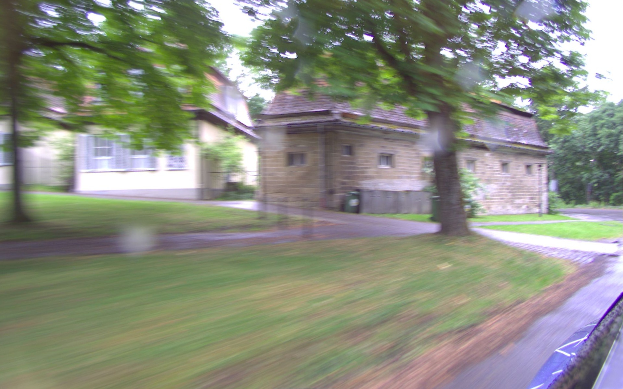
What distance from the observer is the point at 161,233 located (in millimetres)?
7691

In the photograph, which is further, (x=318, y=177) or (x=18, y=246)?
(x=318, y=177)

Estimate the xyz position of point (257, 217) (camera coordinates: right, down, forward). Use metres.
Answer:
(-1.65, 0.85, 10.57)

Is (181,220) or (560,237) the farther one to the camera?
(560,237)

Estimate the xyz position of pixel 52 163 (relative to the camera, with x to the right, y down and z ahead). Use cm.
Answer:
(-1580, -165, 1998)

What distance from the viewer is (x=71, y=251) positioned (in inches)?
214

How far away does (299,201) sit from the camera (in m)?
14.8

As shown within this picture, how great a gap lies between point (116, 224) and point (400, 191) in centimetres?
1179

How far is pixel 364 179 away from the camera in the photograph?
1524cm

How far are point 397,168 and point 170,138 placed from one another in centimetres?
1067

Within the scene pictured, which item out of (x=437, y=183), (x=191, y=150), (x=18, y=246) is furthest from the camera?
(x=191, y=150)

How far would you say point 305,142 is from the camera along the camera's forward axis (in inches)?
579

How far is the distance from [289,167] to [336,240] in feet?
26.9

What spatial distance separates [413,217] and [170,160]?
39.8ft

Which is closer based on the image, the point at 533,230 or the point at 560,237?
the point at 560,237

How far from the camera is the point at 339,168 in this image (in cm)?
1444

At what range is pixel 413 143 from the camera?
55.6ft

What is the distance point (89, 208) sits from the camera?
1036 cm

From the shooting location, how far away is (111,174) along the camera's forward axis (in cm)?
1694

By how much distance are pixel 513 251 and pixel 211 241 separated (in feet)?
21.3

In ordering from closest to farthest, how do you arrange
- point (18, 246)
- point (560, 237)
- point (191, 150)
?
point (18, 246)
point (560, 237)
point (191, 150)

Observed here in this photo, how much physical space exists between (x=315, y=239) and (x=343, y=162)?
7442mm

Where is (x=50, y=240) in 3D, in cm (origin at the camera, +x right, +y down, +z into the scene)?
(-510, 95, 640)
